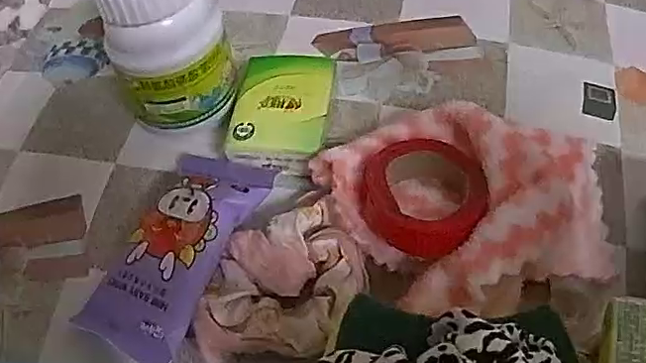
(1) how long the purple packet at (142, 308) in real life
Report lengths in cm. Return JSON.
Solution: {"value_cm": 10.1}
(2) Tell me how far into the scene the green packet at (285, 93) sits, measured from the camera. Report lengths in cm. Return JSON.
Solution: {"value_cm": 30.0}
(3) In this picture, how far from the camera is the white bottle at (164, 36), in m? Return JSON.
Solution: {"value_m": 0.253}
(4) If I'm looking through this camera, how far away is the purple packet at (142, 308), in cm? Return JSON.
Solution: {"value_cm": 25.1}
